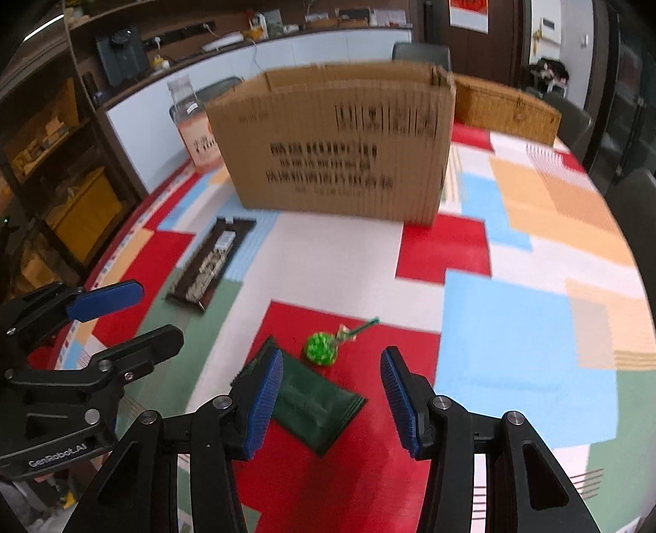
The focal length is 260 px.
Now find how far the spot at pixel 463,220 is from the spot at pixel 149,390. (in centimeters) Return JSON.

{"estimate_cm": 38.1}

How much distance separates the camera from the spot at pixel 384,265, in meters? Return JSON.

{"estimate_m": 0.245}

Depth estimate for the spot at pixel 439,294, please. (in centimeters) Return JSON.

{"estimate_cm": 21.8}

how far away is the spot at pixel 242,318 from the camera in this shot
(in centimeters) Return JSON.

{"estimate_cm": 22.9}

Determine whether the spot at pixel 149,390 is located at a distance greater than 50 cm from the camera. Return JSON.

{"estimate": false}

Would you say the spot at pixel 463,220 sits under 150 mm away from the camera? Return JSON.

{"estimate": false}

